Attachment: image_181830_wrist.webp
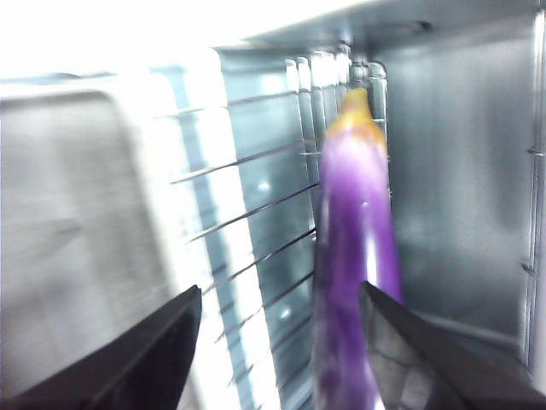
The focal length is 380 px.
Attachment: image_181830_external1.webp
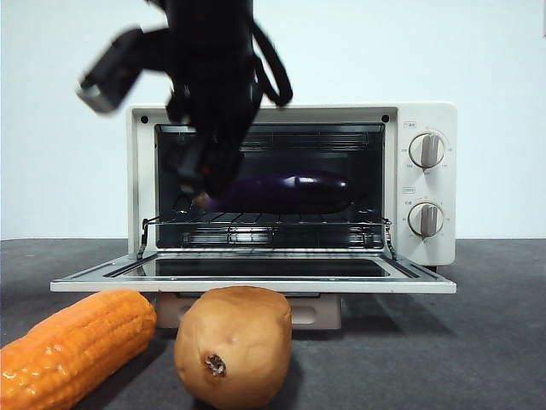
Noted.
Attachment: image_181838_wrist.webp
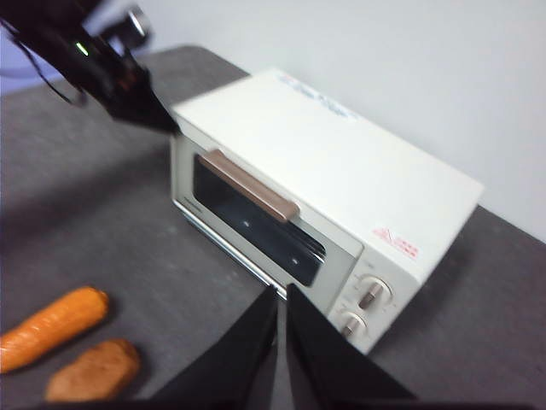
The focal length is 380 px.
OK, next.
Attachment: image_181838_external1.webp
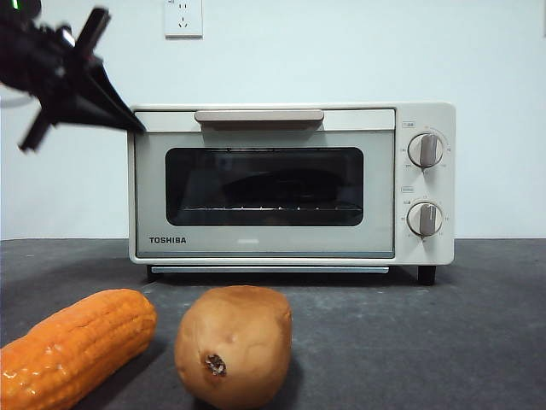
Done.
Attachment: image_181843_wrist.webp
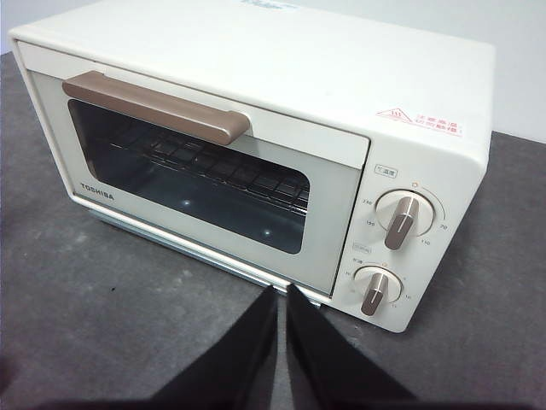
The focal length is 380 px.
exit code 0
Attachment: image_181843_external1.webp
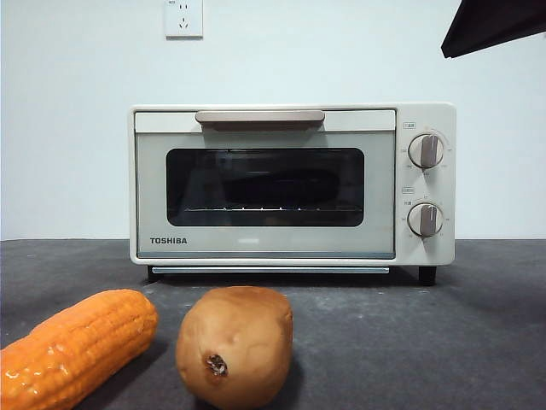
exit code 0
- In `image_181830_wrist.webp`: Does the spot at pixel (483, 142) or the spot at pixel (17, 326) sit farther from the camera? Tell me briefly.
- The spot at pixel (483, 142) is the farther one.
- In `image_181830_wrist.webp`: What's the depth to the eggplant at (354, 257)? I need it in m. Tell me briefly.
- Approximately 0.176 meters.
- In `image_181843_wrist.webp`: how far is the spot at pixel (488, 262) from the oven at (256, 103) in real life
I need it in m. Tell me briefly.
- It's about 0.331 meters.
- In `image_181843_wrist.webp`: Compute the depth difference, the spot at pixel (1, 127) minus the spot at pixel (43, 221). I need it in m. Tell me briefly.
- I'd say 0.131 meters.
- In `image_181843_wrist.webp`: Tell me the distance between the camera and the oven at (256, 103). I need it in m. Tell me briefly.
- Around 0.244 meters.
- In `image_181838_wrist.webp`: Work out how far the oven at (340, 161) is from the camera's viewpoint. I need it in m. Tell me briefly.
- Looks like 0.463 meters.
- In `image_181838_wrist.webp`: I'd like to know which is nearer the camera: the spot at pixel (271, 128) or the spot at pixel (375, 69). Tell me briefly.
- The spot at pixel (271, 128) sits closer.
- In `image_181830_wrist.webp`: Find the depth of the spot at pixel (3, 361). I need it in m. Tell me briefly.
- Somewhere near 0.165 meters.
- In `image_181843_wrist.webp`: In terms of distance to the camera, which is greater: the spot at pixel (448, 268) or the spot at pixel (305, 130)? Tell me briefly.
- The more distant is the spot at pixel (448, 268).
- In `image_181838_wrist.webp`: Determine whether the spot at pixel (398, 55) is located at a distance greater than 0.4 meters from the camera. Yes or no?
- yes
